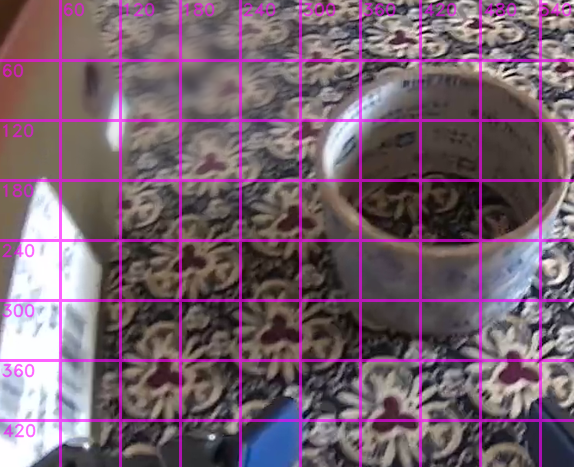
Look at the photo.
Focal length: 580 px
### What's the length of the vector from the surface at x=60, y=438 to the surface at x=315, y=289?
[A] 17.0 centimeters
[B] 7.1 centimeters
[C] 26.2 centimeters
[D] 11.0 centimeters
[D] 11.0 centimeters

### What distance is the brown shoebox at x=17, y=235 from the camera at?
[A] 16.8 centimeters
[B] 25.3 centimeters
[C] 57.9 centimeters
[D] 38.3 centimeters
[A] 16.8 centimeters

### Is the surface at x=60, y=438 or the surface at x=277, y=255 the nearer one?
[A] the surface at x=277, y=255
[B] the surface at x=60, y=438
[B] the surface at x=60, y=438

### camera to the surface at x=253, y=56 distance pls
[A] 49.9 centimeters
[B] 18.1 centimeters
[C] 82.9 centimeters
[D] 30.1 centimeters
[D] 30.1 centimeters

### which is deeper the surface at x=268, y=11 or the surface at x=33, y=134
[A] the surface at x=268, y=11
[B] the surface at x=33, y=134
[A] the surface at x=268, y=11

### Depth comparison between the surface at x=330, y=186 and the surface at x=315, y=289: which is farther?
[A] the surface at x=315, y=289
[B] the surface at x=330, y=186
[A] the surface at x=315, y=289

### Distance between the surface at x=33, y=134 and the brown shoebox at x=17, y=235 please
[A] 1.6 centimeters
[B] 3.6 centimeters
[B] 3.6 centimeters

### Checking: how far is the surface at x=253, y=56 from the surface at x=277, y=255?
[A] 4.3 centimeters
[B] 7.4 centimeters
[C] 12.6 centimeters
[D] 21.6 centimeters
[C] 12.6 centimeters

